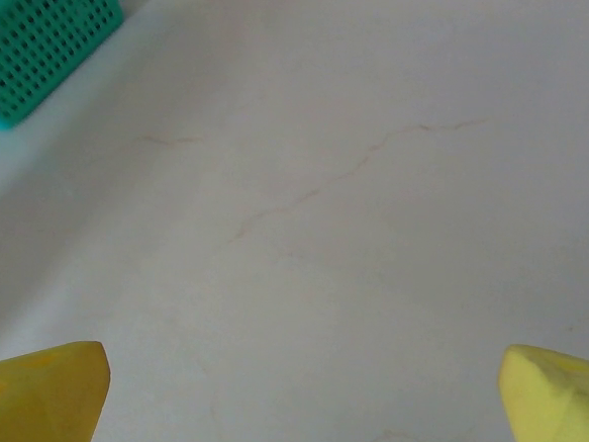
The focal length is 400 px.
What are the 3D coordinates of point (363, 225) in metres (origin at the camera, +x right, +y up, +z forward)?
(0.048, -0.003, 0.276)

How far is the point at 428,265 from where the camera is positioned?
0.252m

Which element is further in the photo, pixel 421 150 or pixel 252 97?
pixel 252 97

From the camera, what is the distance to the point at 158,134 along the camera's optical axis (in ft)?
1.209

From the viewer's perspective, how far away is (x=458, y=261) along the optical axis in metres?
0.249

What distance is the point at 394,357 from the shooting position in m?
0.234

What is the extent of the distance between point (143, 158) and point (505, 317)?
31.2 cm

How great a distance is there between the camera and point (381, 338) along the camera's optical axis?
24.1 centimetres

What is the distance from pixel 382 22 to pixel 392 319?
0.269 meters

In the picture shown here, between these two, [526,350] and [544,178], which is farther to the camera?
[544,178]

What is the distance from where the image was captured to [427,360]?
0.229 meters

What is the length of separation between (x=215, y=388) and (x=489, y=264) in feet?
0.619

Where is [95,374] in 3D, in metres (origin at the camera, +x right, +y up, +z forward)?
(-0.045, -0.035, 0.090)

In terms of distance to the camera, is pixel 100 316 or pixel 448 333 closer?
pixel 448 333

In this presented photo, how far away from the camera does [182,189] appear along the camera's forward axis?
0.332m

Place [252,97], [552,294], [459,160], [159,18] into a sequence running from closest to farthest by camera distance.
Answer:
[552,294] < [459,160] < [252,97] < [159,18]

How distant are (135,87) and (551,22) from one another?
0.382 m

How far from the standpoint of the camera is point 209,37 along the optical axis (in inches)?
16.32

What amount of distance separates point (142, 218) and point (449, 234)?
0.237 m

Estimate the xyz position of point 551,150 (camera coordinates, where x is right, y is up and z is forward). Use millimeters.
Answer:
(174, 48, 265)

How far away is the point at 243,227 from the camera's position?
0.300 metres

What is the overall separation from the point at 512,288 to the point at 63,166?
39.5 cm

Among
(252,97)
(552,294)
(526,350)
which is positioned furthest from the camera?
(252,97)
